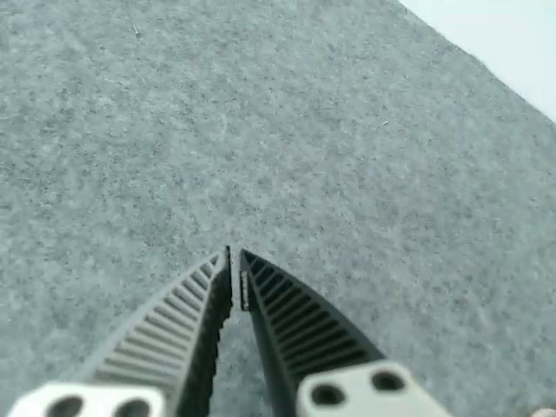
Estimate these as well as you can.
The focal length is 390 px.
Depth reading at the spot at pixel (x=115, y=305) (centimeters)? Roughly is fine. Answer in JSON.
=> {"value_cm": 15}
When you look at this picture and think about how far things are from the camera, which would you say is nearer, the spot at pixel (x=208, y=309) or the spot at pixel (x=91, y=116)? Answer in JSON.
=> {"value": "spot at pixel (x=208, y=309)"}
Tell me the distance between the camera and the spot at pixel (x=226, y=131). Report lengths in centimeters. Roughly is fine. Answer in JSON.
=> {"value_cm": 21}
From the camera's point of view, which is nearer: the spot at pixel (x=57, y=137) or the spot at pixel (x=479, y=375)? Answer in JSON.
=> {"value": "spot at pixel (x=57, y=137)"}
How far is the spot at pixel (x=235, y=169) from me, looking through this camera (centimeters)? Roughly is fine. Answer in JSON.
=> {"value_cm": 20}
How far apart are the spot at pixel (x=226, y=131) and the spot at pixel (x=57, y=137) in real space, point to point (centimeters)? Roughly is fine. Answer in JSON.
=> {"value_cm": 8}
